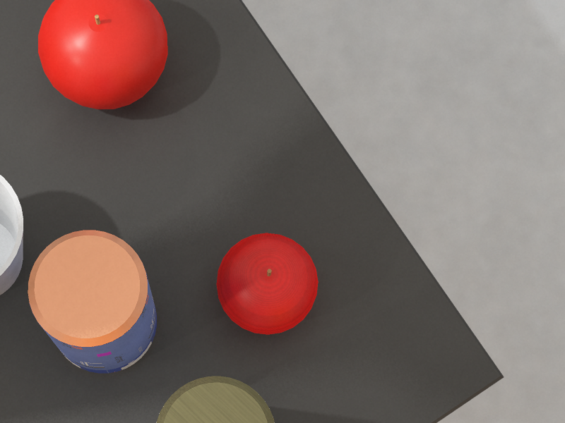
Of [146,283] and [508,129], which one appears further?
[508,129]

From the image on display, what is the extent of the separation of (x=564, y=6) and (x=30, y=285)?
1.093 meters

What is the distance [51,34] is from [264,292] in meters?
0.208

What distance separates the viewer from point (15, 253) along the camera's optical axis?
2.604 ft

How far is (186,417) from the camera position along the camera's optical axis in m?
0.740

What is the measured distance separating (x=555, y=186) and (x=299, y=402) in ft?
2.763

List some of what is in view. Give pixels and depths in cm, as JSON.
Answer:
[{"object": "can", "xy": [94, 300], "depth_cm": 75.3}]

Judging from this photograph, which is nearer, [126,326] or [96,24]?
[126,326]

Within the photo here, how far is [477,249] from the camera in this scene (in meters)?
1.610

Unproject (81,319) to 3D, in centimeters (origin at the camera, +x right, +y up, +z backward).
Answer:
(-11.0, -5.9, -75.1)

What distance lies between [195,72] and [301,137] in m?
0.084

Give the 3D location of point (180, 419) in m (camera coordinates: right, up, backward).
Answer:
(-0.055, -0.112, -0.740)

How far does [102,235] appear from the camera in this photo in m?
0.764

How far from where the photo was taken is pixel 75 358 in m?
0.813

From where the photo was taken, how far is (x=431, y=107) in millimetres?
1651

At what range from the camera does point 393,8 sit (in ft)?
5.510

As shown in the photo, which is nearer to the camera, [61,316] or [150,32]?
[61,316]

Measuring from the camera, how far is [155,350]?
871 mm
